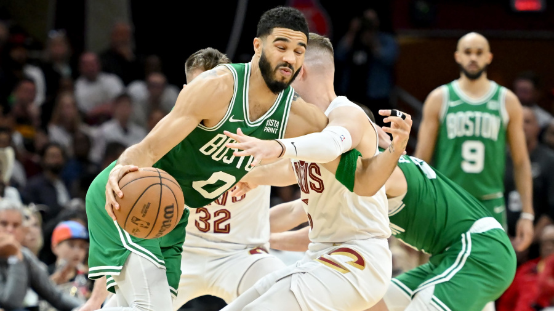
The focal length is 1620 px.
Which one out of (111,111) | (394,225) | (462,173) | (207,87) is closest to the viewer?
(207,87)

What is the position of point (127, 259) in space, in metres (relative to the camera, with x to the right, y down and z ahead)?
(-0.80, 0.55, 8.63)

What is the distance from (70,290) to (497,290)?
205 inches

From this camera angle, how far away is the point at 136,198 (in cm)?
768

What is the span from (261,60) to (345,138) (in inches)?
25.3

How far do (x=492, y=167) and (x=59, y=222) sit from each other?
4346 mm

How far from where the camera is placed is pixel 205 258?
10844 millimetres

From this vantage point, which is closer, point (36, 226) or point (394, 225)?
point (394, 225)

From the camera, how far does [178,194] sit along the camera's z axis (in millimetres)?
8016

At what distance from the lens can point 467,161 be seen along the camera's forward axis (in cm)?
1404

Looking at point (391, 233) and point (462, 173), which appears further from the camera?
point (462, 173)

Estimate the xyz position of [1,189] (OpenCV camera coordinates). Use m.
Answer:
(-2.68, 0.33, 15.81)

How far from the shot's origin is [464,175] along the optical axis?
46.1 feet

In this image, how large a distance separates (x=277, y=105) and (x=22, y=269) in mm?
4670

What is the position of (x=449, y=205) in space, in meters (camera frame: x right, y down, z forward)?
(1.04, 0.30, 9.78)

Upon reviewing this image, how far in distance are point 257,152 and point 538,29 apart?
19131 mm

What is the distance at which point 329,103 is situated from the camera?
9367 mm

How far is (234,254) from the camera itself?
10.9 metres

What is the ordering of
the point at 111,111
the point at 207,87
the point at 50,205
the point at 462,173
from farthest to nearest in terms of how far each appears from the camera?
the point at 111,111, the point at 50,205, the point at 462,173, the point at 207,87

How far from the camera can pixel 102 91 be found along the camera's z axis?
864 inches

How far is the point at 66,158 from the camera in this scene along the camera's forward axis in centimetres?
1920

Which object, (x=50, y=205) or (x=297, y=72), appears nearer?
(x=297, y=72)

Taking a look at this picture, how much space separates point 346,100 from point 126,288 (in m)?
1.67
